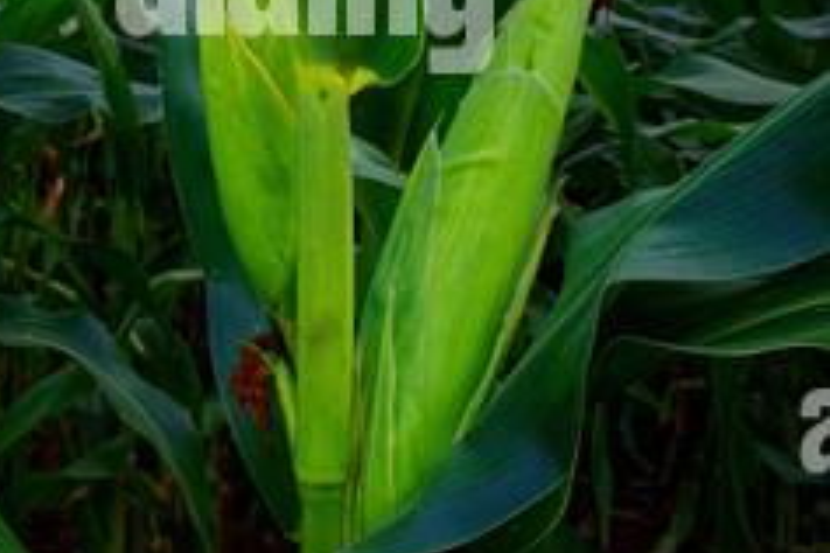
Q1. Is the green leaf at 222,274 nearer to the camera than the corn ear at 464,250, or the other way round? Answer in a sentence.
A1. Out of the corn ear at 464,250 and the green leaf at 222,274, closest to the camera is the corn ear.

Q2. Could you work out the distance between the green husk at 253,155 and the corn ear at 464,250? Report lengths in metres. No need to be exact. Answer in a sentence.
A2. In the real scene, the green husk at 253,155 and the corn ear at 464,250 are separated by 0.10 m, point to point.

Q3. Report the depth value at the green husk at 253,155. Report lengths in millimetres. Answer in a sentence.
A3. The green husk at 253,155 is at a depth of 943 mm.

